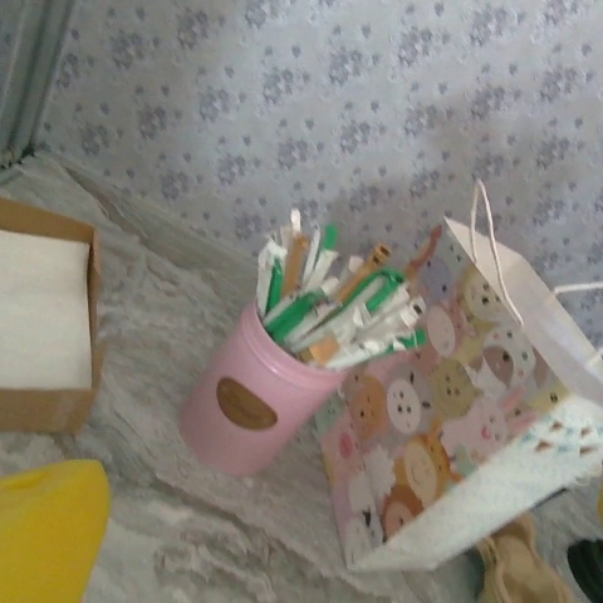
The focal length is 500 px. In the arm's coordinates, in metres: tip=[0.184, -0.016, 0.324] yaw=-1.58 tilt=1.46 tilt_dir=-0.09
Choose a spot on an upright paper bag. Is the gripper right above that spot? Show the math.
Upright paper bag: at (441, 416)
Spot straight below the gripper: below the picture
Gap right in the picture ≈ 0.183 m
Gap up in the picture ≈ 0.229 m
Picture right, in the arm's axes = (cos(yaw), sin(yaw)) = (cos(-1.58), sin(-1.58)) = (-0.009, -1.000)
Picture up, in the arm's axes = (-sin(yaw), cos(yaw)) = (1.000, -0.009)
Move = gap right × picture right + gap up × picture up = 0.183 × (-0.009, -1.000) + 0.229 × (1.000, -0.009) = (0.227, -0.185) m
Target = tip + move = (0.184, -0.016) + (0.227, -0.185) = (0.411, -0.201) m
Distance to move = √(0.227² + (-0.185)²) = 0.293 m
Lined up (within 0.02 m)? 0.293 ≥ 0.02, so no
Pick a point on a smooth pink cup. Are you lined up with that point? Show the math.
Smooth pink cup: at (241, 407)
Spot straight below the gripper: below the picture
Gap right in the picture ≈ 0.041 m
Gap up in the picture ≈ 0.229 m
Picture right, in the arm's axes = (cos(yaw), sin(yaw)) = (cos(-1.58), sin(-1.58)) = (-0.009, -1.000)
Picture up, in the arm's axes = (-sin(yaw), cos(yaw)) = (1.000, -0.009)
Move = gap right × picture right + gap up × picture up = 0.041 × (-0.009, -1.000) + 0.229 × (1.000, -0.009) = (0.229, -0.043) m
Target = tip + move = (0.184, -0.016) + (0.229, -0.043) = (0.413, -0.059) m
Distance to move = √(0.229² + (-0.043)²) = 0.233 m
Lined up (within 0.02 m)? 0.233 ≥ 0.02, so no
